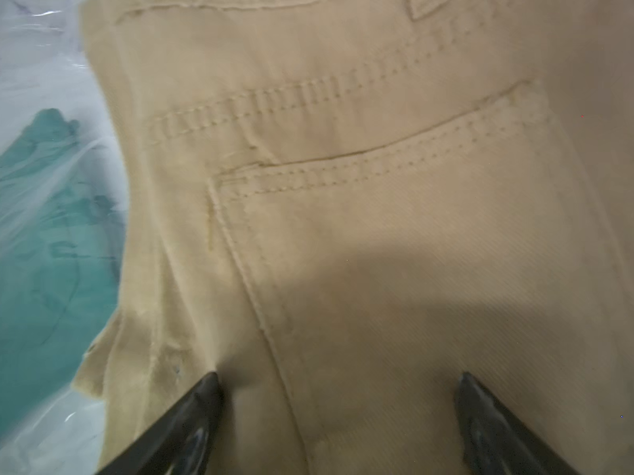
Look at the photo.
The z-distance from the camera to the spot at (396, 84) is 9 cm.
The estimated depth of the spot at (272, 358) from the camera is 10 cm.
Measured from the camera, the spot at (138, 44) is 10 cm away.
